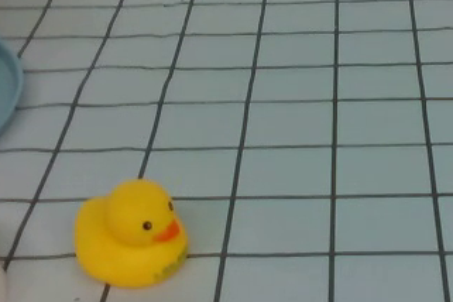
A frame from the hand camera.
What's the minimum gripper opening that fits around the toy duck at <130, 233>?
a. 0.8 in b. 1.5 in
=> b
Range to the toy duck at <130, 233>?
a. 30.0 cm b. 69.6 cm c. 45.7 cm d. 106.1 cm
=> a
